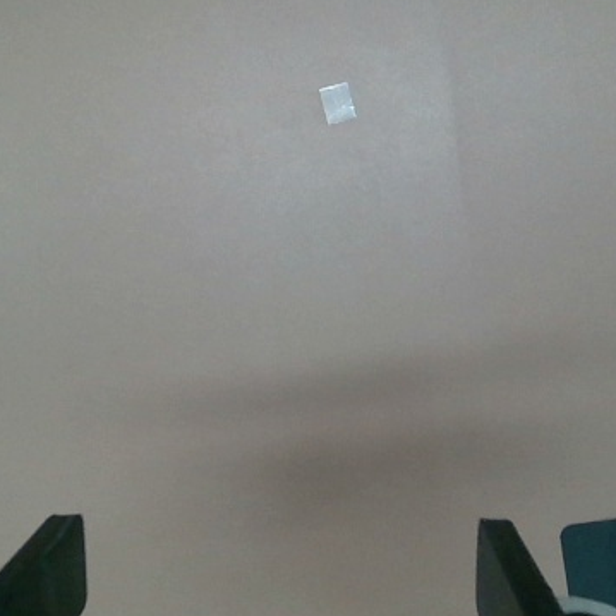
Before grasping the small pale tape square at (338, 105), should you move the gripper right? Yes.
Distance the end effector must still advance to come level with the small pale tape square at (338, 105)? ~39.4 cm.
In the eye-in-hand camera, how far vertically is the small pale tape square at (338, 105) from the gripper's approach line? Up: 17.2 cm.
